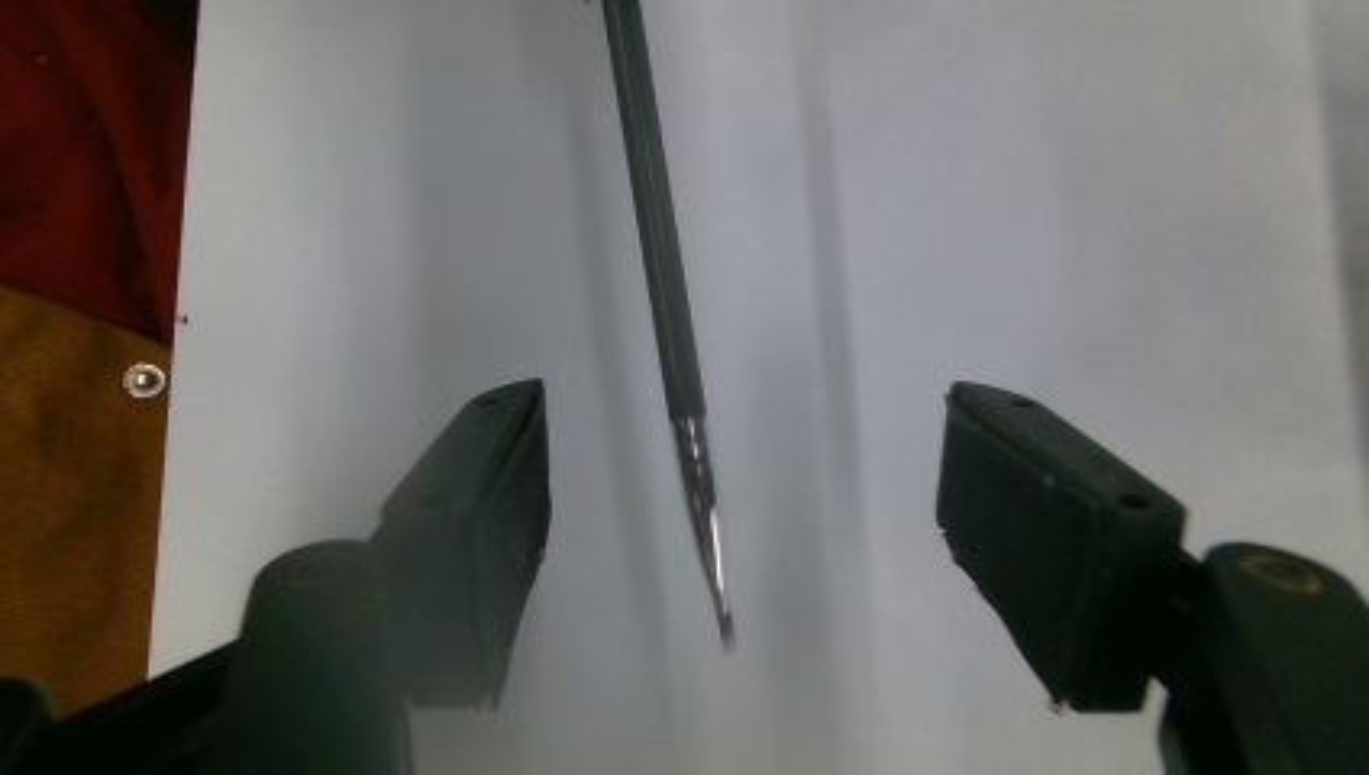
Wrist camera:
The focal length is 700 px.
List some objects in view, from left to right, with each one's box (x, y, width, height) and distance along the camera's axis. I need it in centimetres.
- brown fabric: [0, 287, 168, 427]; 20.2 cm
- dark red cloth: [0, 0, 197, 342]; 21.9 cm

